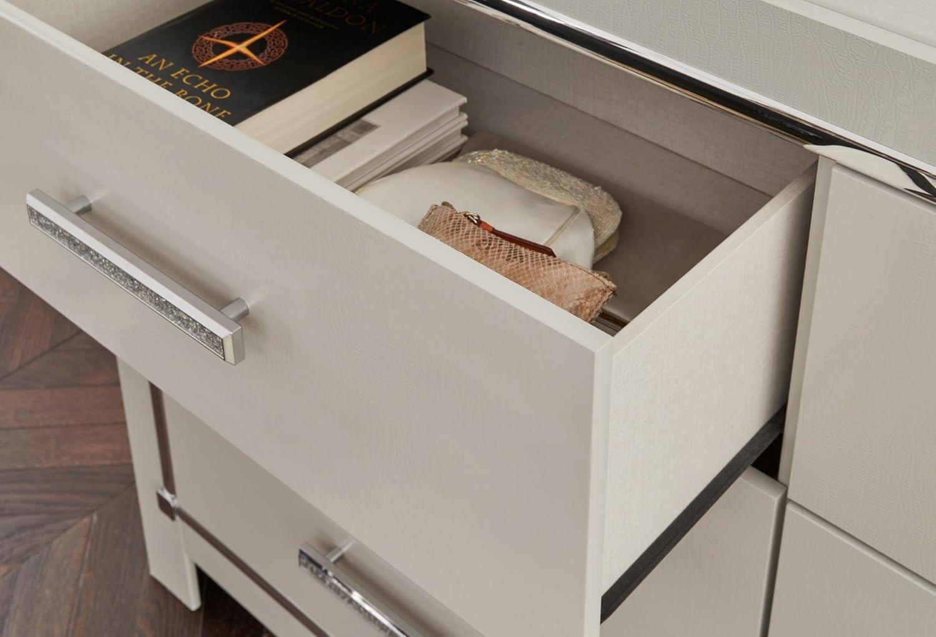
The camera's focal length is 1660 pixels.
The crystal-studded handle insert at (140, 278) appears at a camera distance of 93.4 centimetres.
